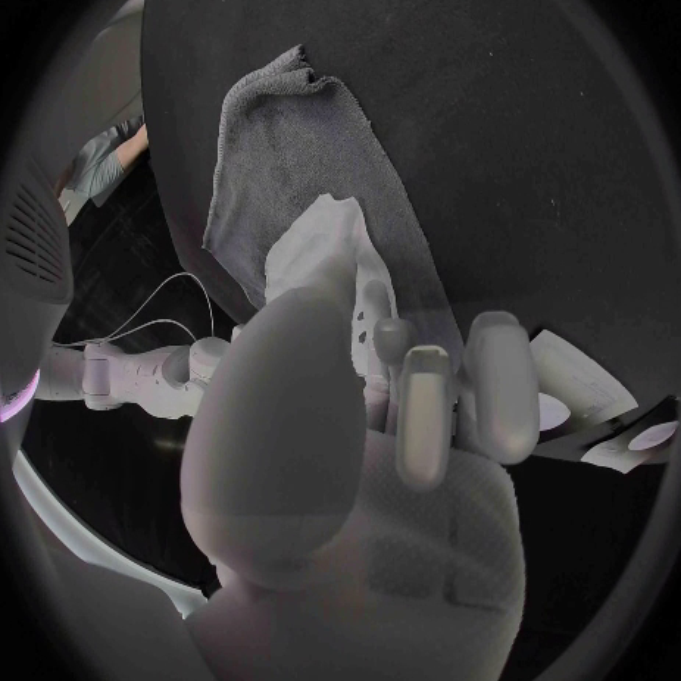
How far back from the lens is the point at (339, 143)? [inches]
4in
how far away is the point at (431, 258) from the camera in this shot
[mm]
126mm
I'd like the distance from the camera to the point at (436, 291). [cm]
14cm
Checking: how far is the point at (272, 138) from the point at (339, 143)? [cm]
5cm
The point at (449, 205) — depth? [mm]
97mm
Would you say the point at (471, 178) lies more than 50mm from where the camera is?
yep
